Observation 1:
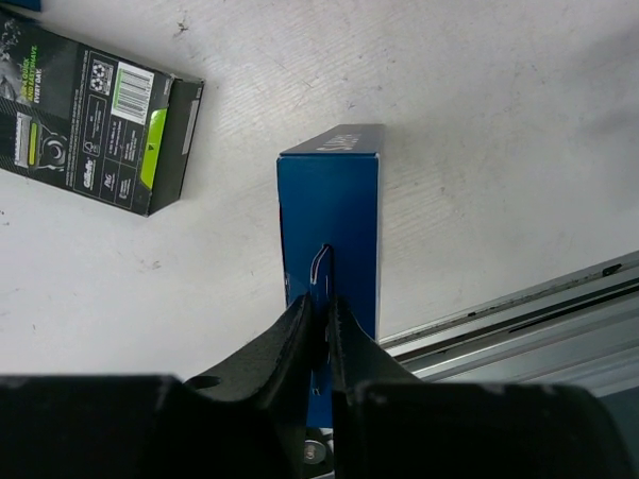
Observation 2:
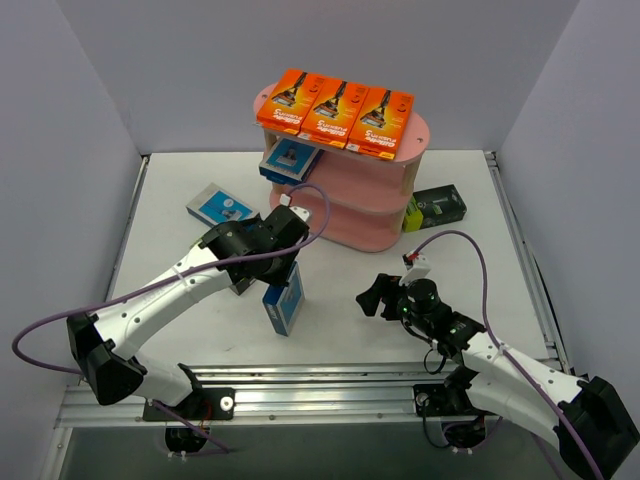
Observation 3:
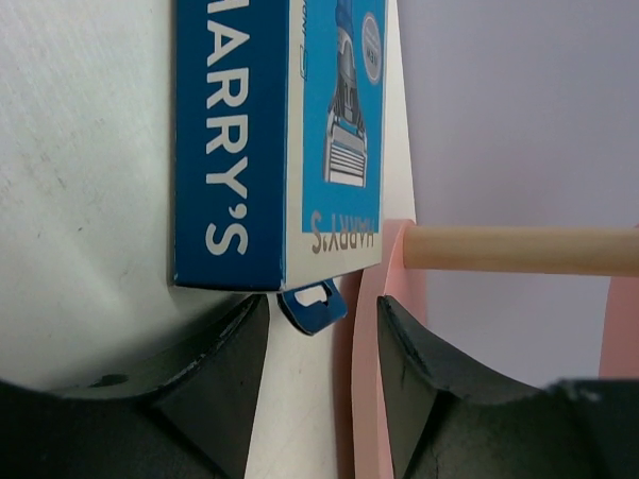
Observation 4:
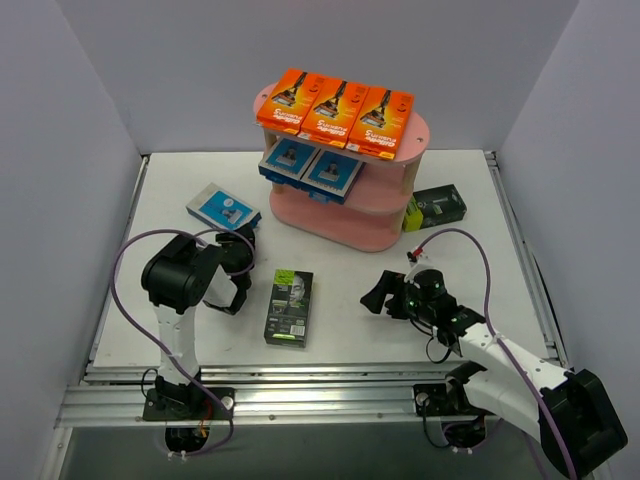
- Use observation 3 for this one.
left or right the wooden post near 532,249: right
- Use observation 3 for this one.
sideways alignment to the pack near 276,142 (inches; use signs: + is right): -0.4
